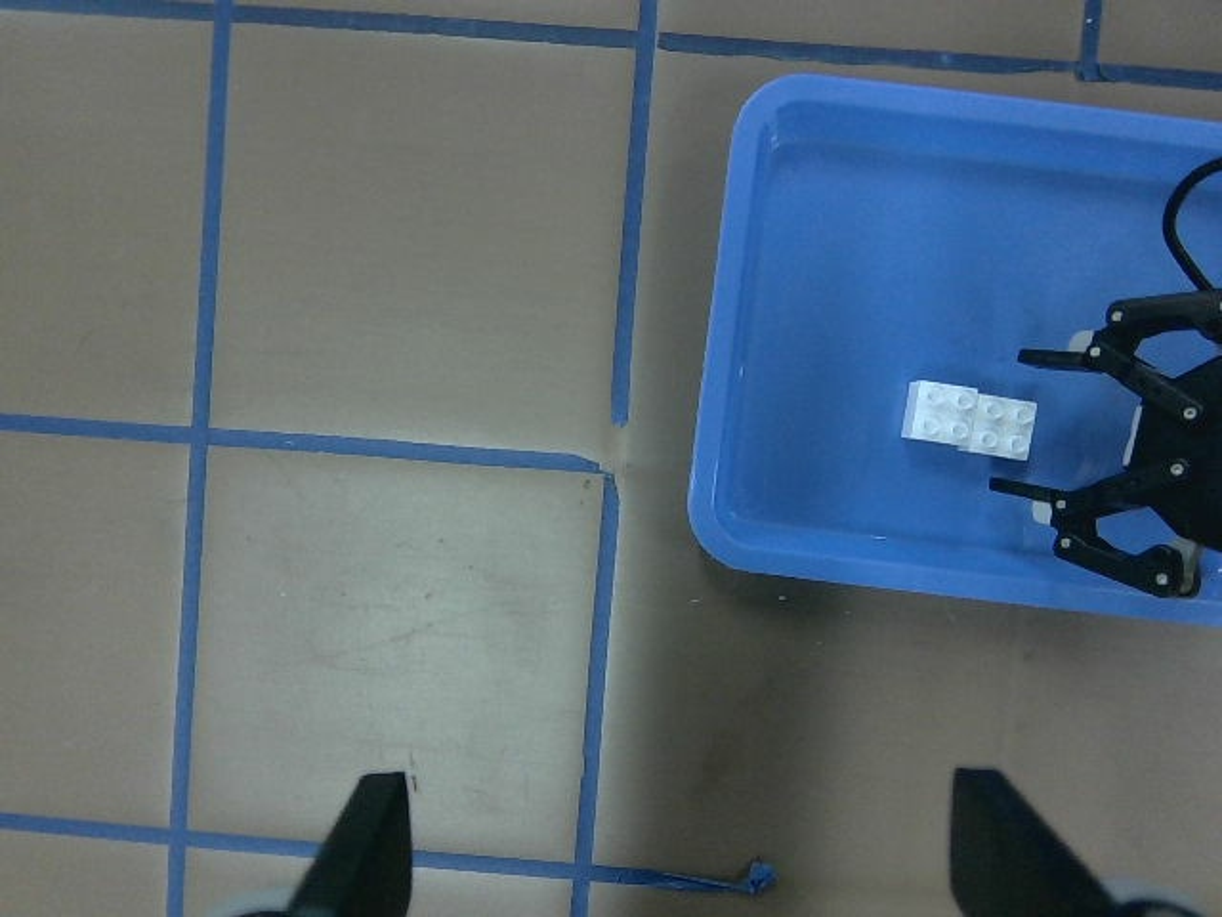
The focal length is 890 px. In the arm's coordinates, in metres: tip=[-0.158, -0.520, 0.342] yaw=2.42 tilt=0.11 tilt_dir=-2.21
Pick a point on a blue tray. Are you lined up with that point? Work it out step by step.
Blue tray: at (919, 234)
Spot straight below the gripper: (649, 558)
Offset right in the image: about 0.156 m
Offset up in the image: about 0.181 m
Image right, in the arm's axes = (cos(yaw), sin(yaw)) = (cos(2.42), sin(2.42)) = (-0.751, 0.661)
Image up, in the arm's axes = (-sin(yaw), cos(yaw)) = (-0.661, -0.751)
Move = offset right * image right + offset up * image up = 0.156 * (-0.751, 0.661) + 0.181 * (-0.661, -0.751) = (-0.237, -0.033) m
New position = tip + move = (-0.158, -0.520) + (-0.237, -0.033) = (-0.395, -0.553) m
Length of the move = sqrt((-0.237)^2 + (-0.033)^2) = 0.239 m
Lined up (within 0.02 m)? 0.239 >= 0.02, so no
